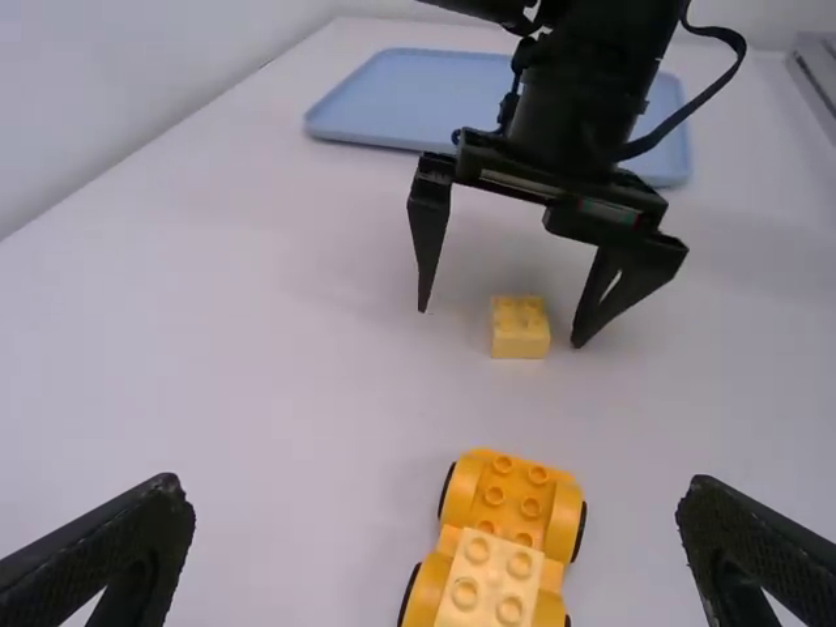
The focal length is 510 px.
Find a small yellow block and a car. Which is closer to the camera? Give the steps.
Small yellow block: pixel (519, 327), depth ≈ 29.9 cm
Car: pixel (521, 497), depth ≈ 22.3 cm
Compare the depths: 22.3 < 29.9
Answer: car
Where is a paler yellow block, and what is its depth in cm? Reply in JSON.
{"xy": [489, 581], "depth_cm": 18.0}
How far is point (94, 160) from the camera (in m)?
0.479
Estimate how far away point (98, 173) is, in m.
0.485
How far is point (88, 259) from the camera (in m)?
0.372
